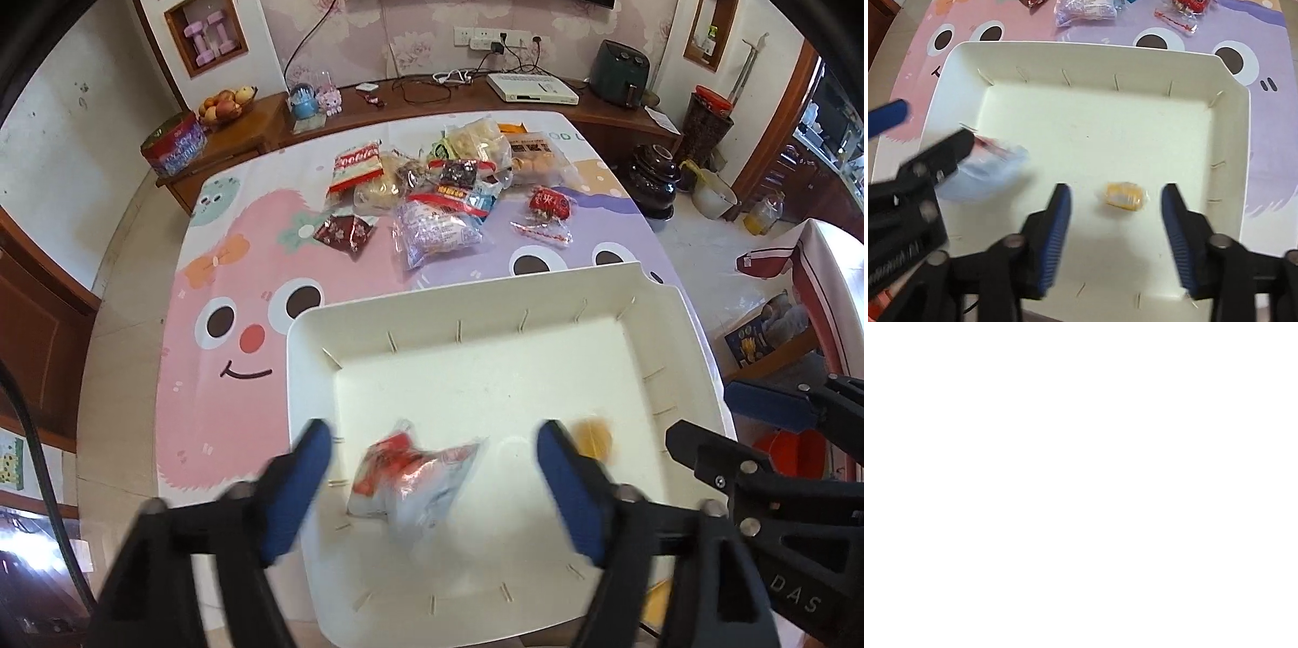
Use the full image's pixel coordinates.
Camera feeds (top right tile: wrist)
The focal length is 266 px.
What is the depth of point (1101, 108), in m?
0.31
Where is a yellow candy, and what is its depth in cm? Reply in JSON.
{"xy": [1124, 194], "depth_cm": 24.3}
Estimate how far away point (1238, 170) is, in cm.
20.2
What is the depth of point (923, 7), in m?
1.42
